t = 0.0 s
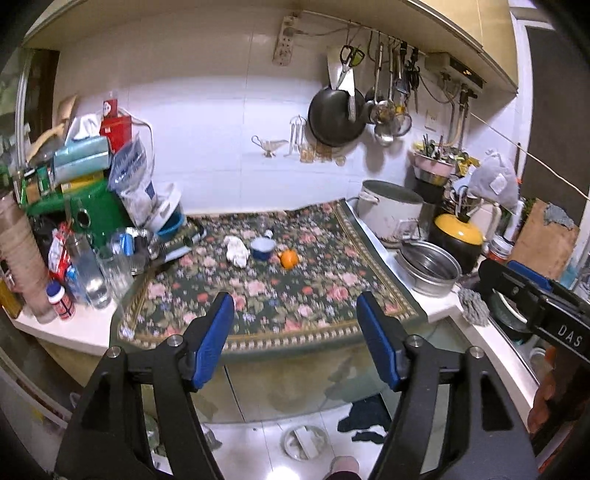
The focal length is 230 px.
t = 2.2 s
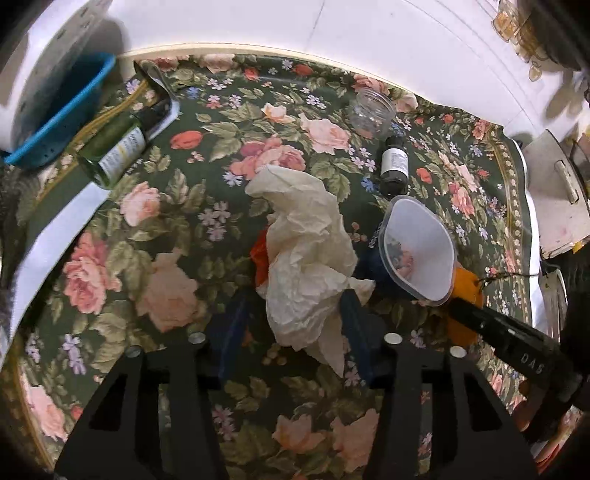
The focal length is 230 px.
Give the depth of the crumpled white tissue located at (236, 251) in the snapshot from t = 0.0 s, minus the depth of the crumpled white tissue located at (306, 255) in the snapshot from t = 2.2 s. 19.3 in
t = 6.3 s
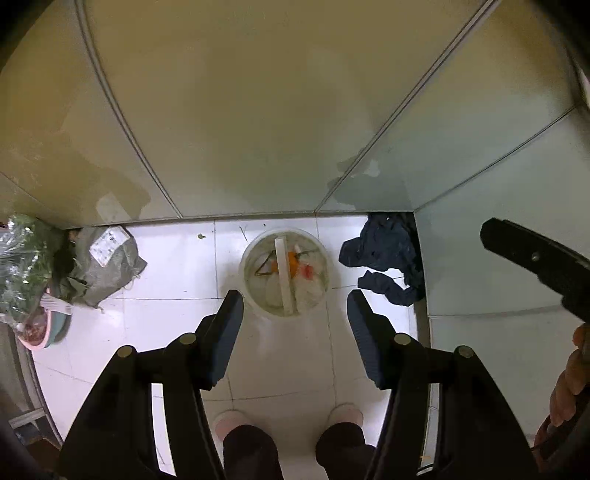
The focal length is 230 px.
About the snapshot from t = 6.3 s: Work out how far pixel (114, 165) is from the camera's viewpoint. 9.5 in
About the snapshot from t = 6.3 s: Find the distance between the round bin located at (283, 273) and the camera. 16.8 in
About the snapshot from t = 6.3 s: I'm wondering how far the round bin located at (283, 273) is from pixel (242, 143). 9.8 in
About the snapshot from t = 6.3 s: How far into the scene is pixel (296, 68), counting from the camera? 6.4 in
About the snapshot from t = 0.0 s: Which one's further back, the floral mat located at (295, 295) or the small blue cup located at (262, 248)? the small blue cup
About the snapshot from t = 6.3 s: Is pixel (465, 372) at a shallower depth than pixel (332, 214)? yes
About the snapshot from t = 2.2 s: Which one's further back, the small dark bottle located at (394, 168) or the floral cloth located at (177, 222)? the small dark bottle
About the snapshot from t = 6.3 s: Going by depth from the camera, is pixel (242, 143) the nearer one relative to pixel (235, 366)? yes
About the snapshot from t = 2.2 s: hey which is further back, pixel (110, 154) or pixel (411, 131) pixel (411, 131)
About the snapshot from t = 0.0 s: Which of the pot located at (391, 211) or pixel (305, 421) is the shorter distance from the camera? the pot located at (391, 211)
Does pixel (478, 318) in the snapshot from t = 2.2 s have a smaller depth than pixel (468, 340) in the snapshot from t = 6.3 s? yes
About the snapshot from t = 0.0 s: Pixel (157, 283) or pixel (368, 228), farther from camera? pixel (368, 228)
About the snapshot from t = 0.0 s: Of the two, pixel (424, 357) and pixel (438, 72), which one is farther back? pixel (438, 72)
